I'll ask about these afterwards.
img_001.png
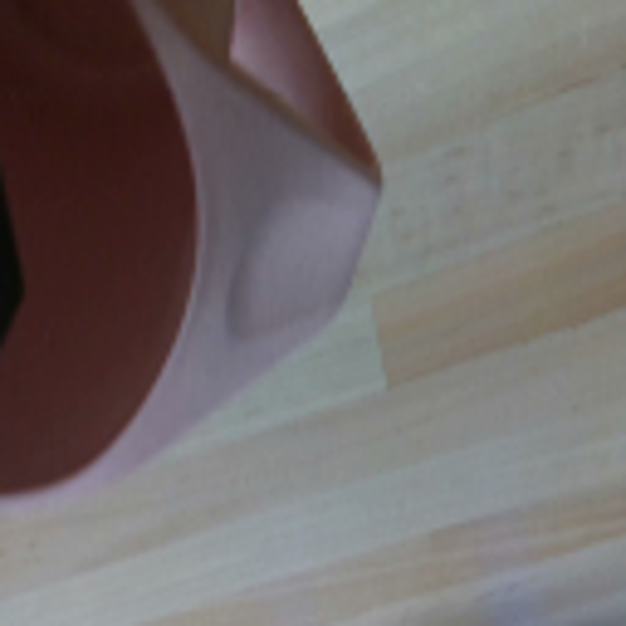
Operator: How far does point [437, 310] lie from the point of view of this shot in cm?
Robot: 22.2 centimetres
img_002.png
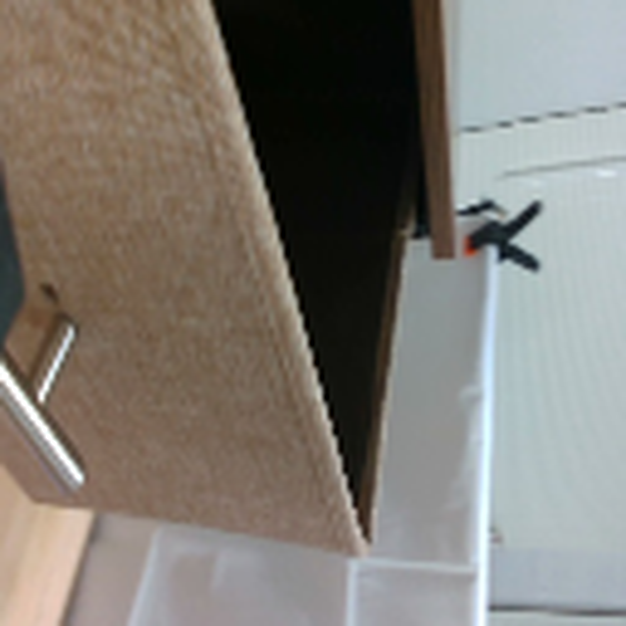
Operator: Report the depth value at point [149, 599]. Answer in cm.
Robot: 66.2 centimetres
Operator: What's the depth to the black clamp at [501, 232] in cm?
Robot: 81.6 centimetres
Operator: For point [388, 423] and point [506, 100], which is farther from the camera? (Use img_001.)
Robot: point [388, 423]
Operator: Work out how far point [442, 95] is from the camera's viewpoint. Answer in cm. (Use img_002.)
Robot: 31.9 centimetres
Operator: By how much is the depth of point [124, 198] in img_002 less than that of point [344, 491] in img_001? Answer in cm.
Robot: 8.0 centimetres
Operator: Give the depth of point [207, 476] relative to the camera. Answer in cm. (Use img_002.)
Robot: 28.0 centimetres
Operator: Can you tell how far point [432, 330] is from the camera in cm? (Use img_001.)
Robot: 22.6 centimetres
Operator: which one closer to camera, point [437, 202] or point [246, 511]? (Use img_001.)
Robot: point [437, 202]
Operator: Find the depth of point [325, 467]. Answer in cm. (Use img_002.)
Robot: 24.5 centimetres
